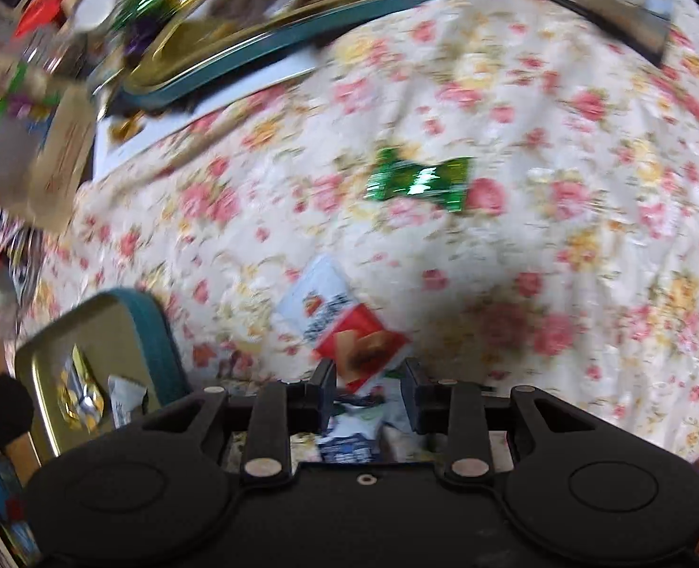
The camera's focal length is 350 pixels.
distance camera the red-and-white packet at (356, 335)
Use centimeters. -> 19.3 centimeters
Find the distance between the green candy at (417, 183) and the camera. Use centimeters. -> 19.0 centimeters
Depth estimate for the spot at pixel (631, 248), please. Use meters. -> 0.159 meters
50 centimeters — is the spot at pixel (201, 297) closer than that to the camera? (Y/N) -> Y
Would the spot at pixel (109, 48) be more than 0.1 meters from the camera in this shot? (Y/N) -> Y
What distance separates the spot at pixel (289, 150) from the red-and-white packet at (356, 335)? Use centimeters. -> 12.3 centimeters
